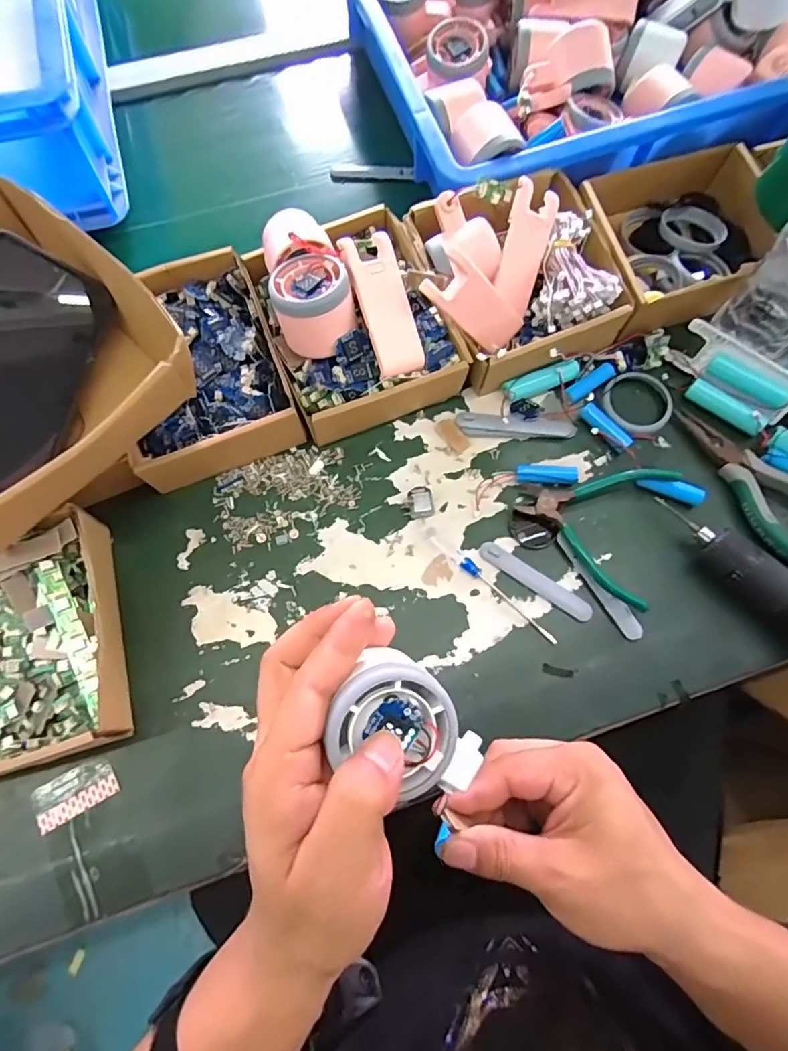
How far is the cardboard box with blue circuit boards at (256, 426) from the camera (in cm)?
43.7
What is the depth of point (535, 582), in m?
0.407
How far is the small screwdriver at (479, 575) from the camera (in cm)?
40.7
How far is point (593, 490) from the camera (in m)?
0.404
